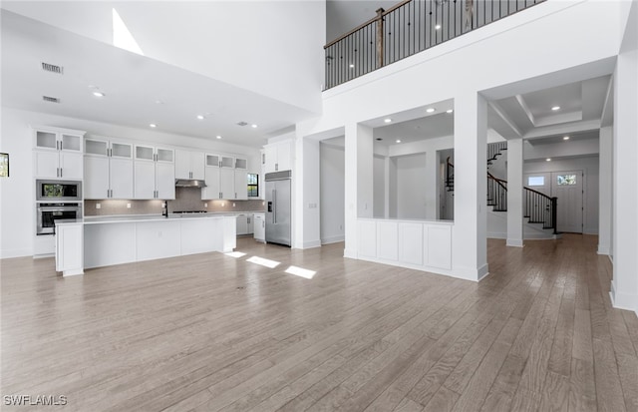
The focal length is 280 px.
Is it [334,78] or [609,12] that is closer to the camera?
[609,12]

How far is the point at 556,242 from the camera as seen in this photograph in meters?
7.95

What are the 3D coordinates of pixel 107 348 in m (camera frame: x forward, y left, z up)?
(2.27, 1.73, -1.17)

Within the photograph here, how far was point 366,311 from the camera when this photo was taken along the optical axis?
3.00m

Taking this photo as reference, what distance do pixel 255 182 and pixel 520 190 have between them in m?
8.28

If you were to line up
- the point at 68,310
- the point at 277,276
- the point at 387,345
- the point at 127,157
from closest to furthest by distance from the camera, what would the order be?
the point at 387,345, the point at 68,310, the point at 277,276, the point at 127,157

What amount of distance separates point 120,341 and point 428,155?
9225mm

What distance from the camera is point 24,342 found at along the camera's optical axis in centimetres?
237

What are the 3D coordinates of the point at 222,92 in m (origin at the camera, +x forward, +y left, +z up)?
(4.96, 1.72, 2.03)

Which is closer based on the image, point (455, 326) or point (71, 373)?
point (71, 373)

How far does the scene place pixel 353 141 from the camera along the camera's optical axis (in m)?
5.82

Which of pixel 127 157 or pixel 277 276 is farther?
pixel 127 157

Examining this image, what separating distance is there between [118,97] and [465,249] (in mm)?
6636

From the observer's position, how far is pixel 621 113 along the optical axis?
3.08 meters

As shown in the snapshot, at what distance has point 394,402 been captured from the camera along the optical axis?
5.38 feet

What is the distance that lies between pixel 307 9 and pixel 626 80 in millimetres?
5636

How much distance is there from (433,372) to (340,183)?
649cm

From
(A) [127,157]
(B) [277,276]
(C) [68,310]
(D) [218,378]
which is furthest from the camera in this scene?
(A) [127,157]

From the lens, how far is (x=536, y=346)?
2275mm

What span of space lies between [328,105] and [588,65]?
4.27 metres

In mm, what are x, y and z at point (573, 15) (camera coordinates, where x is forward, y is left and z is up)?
(3361, -3086, 2307)

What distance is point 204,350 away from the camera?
2.23 meters

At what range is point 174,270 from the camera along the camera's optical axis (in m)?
4.82
